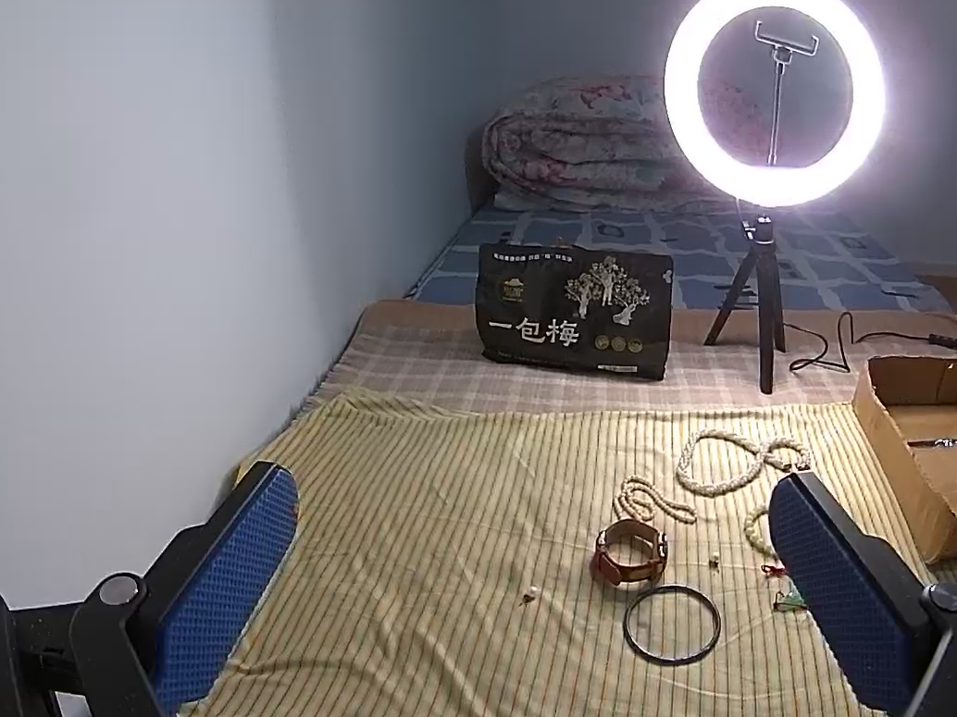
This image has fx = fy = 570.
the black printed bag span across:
0.146 metres
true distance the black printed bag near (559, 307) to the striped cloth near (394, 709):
0.481 metres
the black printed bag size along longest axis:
0.236 metres
